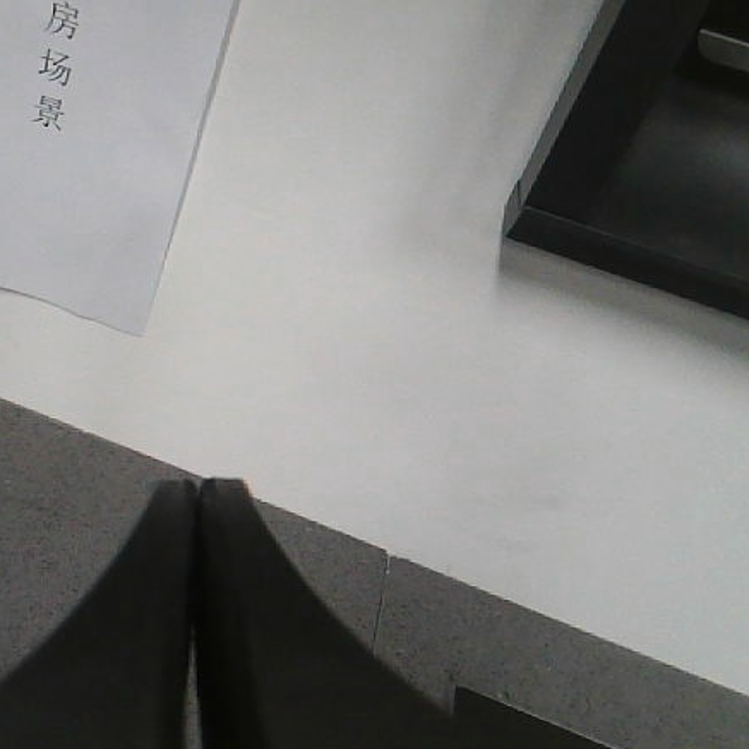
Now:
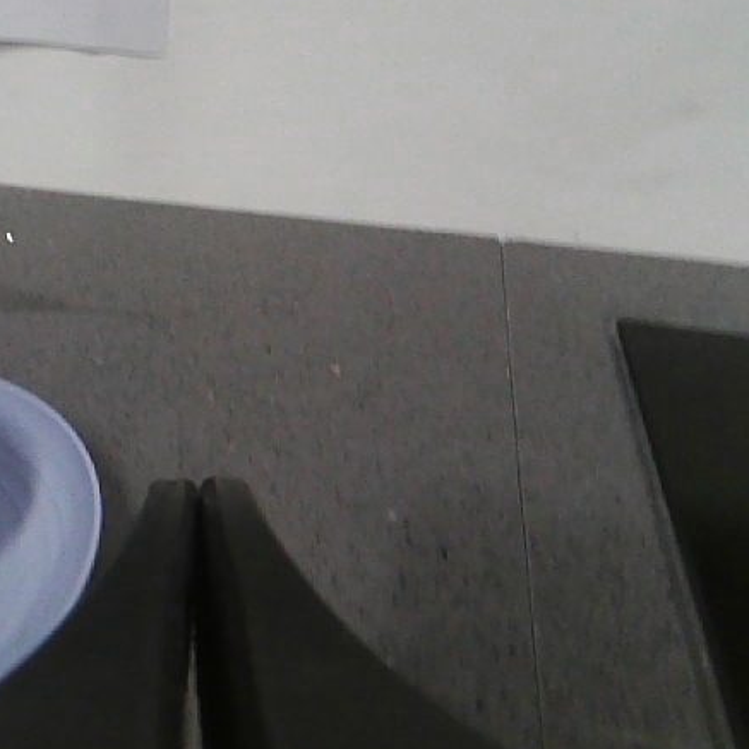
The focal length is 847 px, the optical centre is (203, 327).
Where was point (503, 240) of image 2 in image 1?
[389, 554]
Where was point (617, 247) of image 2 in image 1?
[480, 585]
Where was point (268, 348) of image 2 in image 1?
hidden
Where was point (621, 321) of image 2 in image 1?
[458, 688]
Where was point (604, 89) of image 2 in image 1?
[491, 475]
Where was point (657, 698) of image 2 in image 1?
out of view
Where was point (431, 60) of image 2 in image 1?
[360, 413]
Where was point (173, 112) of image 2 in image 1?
[141, 382]
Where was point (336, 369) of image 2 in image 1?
hidden
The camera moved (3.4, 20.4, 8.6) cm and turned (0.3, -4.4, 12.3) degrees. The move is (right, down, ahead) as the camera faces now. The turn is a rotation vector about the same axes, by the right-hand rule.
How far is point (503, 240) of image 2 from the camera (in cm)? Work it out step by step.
Match in image 1: (389, 554)
Lens distortion: small
With the camera's turn undone = (389, 554) rotated by (-0.3, 4.4, -12.3) degrees = (504, 511)
Parallax in y = 511 - 240 = 271 px
Pixels from centre = 511 - 327 = 184 px
Depth = (focal length × move down - pixels from centre × move ahead) / parallax = (847 × 20.4 - 184 × 8.6) / 271 = (17278.8 - 1582.4) / 271 = 15696.4 / 271 = 57.9 cm
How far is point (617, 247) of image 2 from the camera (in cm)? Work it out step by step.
Match in image 1: (480, 585)
Lens distortion: small
With the camera's turn undone = (480, 585) rotated by (-0.3, 4.4, -12.3) degrees = (605, 524)
Parallax in y = 524 - 247 = 277 px
Pixels from centre = 524 - 327 = 197 px
Depth = (focal length × move down - pixels from centre × move ahead) / parallax = (847 × 20.4 - 197 × 8.6) / 277 = (17278.8 - 1694.2) / 277 = 15584.6 / 277 = 56.3 cm
